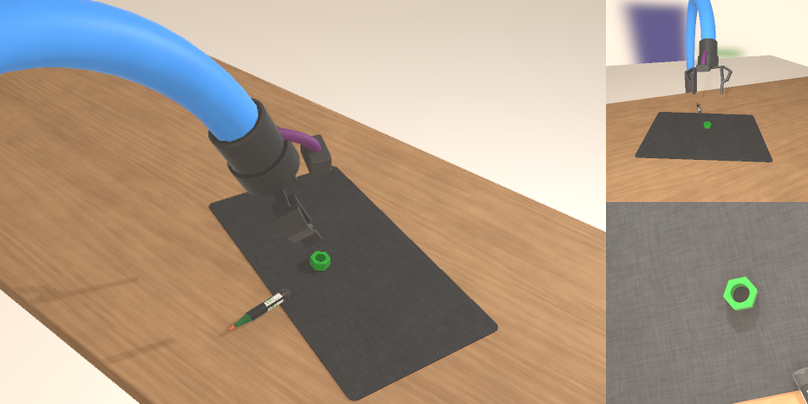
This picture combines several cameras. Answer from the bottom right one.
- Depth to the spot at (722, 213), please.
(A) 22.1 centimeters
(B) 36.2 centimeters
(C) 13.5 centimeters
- (A) 22.1 centimeters
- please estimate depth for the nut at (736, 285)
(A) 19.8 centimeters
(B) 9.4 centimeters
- (A) 19.8 centimeters
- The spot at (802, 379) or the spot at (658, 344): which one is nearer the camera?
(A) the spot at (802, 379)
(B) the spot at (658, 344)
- (A) the spot at (802, 379)
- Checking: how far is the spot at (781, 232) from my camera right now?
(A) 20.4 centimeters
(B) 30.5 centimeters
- (A) 20.4 centimeters
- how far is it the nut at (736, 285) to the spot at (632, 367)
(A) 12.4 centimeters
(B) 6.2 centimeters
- (A) 12.4 centimeters
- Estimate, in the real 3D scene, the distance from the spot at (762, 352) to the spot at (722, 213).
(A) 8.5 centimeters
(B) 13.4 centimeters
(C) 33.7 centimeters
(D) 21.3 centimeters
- (B) 13.4 centimeters
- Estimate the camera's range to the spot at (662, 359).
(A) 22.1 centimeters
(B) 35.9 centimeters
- (A) 22.1 centimeters
